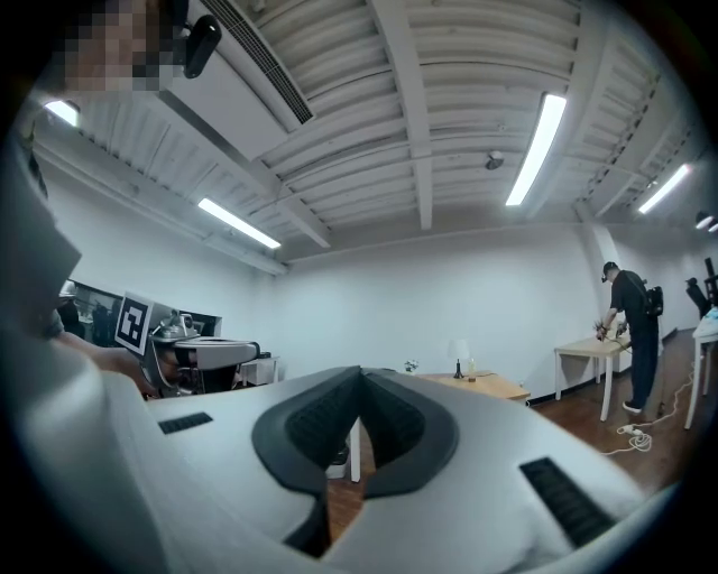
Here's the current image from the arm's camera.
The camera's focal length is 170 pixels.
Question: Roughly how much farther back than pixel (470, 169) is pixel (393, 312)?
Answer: That's about 0.83 m.

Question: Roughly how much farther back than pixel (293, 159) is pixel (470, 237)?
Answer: That's about 0.68 m.

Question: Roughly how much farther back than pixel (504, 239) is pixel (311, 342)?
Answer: That's about 0.73 m.

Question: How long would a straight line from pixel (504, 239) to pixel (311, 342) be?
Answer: Roughly 3.56 m.

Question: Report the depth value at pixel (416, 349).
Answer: 2.19 m or so.

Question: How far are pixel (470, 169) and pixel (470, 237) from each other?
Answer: Roughly 1.01 m in a straight line.

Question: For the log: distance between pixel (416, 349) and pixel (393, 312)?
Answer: Around 0.62 m, point to point.

